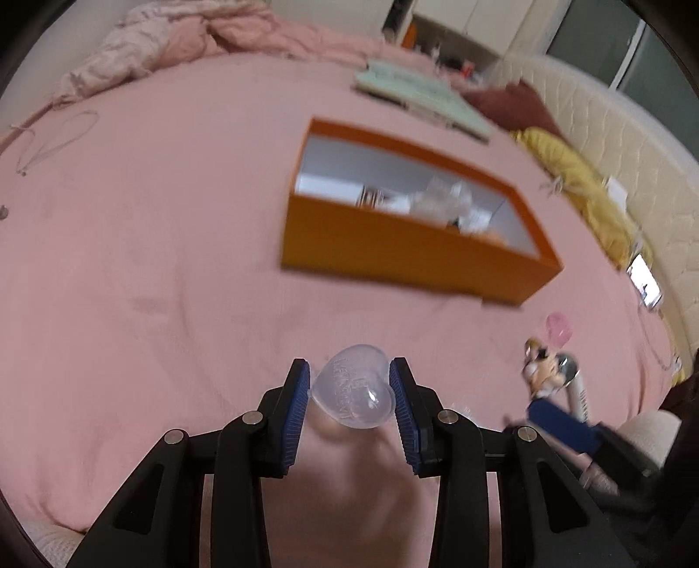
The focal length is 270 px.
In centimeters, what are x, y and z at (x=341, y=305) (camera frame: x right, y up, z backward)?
(-0.5, -0.5, -17.0)

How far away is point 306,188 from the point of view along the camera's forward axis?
0.747 feet

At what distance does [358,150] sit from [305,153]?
5.1cm

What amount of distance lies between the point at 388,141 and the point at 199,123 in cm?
25.0

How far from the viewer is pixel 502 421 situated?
0.151 meters

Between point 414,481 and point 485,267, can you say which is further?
point 485,267

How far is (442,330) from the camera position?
179 mm

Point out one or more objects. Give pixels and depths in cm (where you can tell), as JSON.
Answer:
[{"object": "orange box", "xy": [393, 245], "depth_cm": 17.2}, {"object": "phone", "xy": [645, 286]}, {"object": "clear heart-shaped case", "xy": [352, 393]}]

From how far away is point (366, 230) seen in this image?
0.162 meters

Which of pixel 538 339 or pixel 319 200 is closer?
pixel 319 200

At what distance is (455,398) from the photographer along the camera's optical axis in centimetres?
15.3

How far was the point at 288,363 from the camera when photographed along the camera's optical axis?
5.50 inches

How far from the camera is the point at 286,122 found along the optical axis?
302mm

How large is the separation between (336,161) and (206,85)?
416 mm

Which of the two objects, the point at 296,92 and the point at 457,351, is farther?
the point at 296,92

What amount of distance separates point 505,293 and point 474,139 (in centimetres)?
50.6

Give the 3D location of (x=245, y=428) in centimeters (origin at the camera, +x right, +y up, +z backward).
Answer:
(-3.0, -3.7, -6.7)

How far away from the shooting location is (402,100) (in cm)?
48.9
